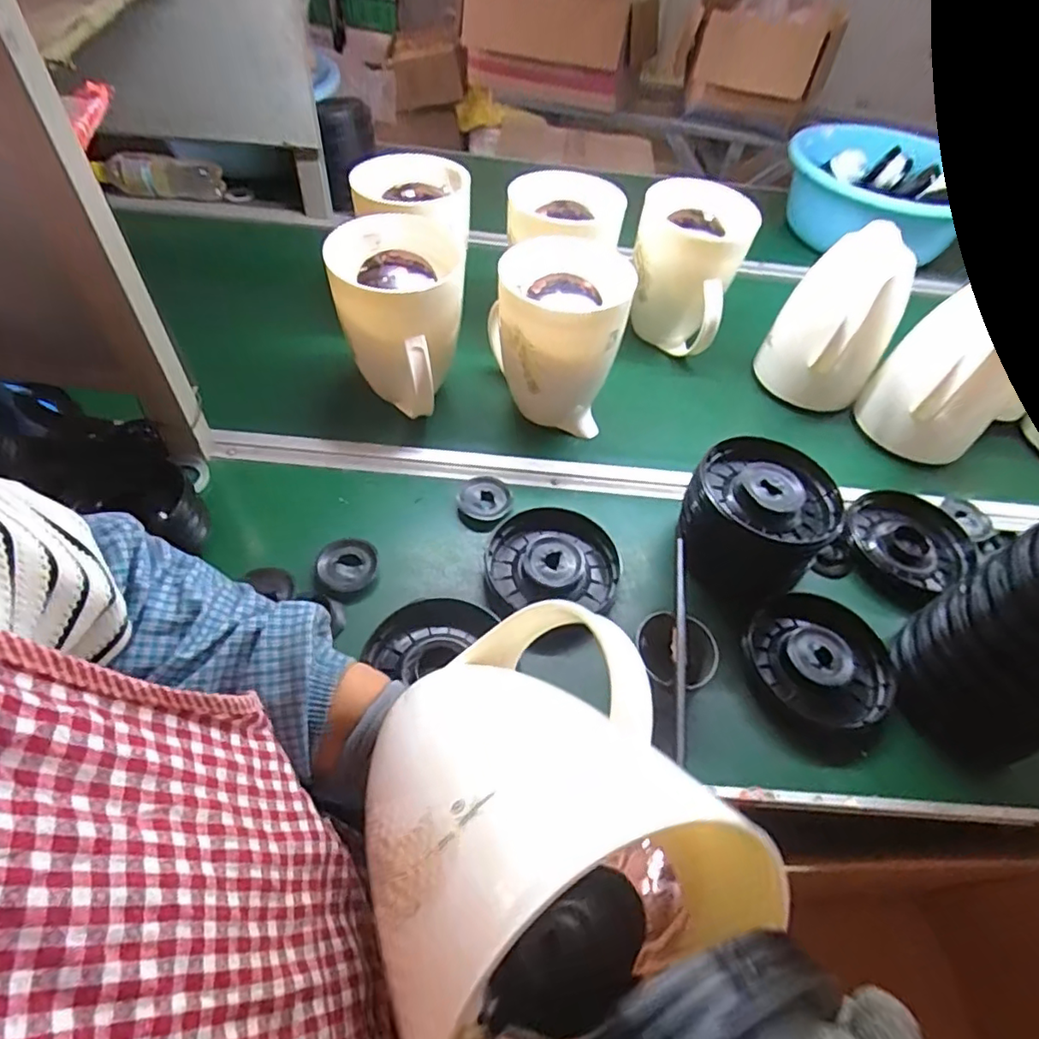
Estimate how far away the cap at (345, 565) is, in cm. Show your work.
Endpoints: (314, 568), (378, 568)
Physical size ~ 6.5 cm
Size in the image = 378 - 314 = 64 px
Focal length ~ 590 px
Distance = focal length * physical size / size in the image = 590 * 6.5 / 64 = 59.9 cm
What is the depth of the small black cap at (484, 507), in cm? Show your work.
Endpoints: (456, 504), (512, 504)
Physical size ~ 6.2 cm
Size in the image = 512 - 456 = 56 px
Distance = focal length * physical size / size in the image = 590 * 6.2 / 56 = 65.3 cm
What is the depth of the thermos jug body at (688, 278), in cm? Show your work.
Endpoints: (714, 182), (648, 343)
Physical size ~ 24.0 cm
Size in the image = sqrt((714 - 648)**2 + (343 - 182)**2) = 174 px
Distance = focal length * physical size / size in the image = 590 * 24.0 / 174 = 81.4 cm
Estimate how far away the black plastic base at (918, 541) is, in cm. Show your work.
Endpoints: (859, 498), (949, 587)
Physical size ~ 14.6 cm
Size in the image = sqrt((949 - 859)**2 + (587 - 498)**2) = 127 px
Distance = focal length * physical size / size in the image = 590 * 14.6 / 127 = 67.8 cm
